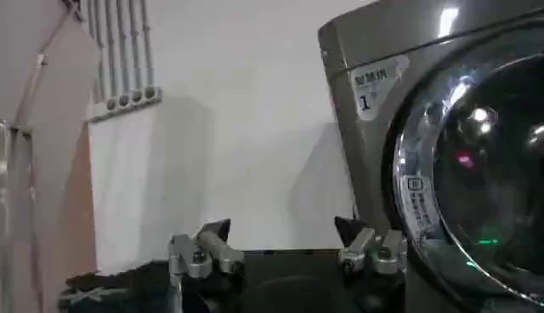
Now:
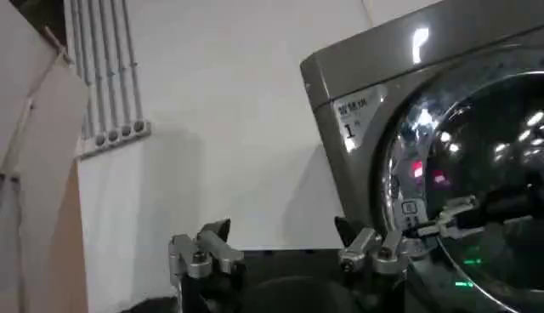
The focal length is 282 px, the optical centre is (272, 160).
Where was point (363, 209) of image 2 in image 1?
[372, 184]
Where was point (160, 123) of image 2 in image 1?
[171, 90]
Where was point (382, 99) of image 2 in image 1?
[402, 71]
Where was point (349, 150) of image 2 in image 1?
[364, 122]
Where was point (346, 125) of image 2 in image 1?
[362, 96]
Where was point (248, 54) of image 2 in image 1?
[264, 23]
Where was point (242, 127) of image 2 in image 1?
[254, 98]
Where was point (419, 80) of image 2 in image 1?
[447, 50]
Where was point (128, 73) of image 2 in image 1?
[141, 38]
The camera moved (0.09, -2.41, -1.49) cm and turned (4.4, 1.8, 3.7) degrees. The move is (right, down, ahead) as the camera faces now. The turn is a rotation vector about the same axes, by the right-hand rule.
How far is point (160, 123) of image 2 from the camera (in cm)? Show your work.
Match in image 1: (171, 90)
Lens distortion: small
Corrected for the turn = (171, 90) rotated by (-4.4, -1.8, -3.7) degrees = (159, 119)
Disparity in y = 119 - 123 = -4 px, too small to triangulate
Depth by eye ≈ 168.8 cm
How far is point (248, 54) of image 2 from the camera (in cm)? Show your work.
Match in image 1: (264, 23)
Lens distortion: small
Corrected for the turn = (264, 23) rotated by (-4.4, -1.8, -3.7) degrees = (248, 50)
Disparity in y = 50 - 54 = -4 px, too small to triangulate
Depth by eye ≈ 163.3 cm
